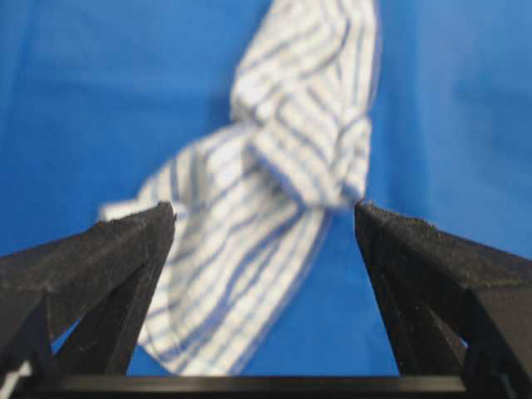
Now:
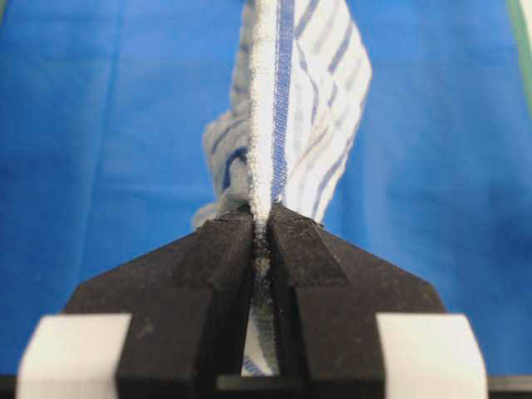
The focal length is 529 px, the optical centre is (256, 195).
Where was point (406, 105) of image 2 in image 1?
out of view
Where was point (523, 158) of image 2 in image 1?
out of view
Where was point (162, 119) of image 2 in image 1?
out of view
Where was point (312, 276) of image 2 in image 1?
on the gripper
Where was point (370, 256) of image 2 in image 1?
on the gripper
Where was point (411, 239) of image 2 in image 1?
[485, 152]
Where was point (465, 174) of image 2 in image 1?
out of view
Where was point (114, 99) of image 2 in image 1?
out of view
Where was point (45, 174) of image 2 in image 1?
out of view
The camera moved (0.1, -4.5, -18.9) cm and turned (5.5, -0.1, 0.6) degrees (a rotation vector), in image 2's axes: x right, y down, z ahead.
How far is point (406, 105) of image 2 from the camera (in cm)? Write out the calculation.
In image 1: out of view, so can't triangulate
Estimated depth: about 67.3 cm
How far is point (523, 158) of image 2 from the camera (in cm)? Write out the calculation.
In image 1: out of view, so can't triangulate
Estimated depth: about 64.1 cm
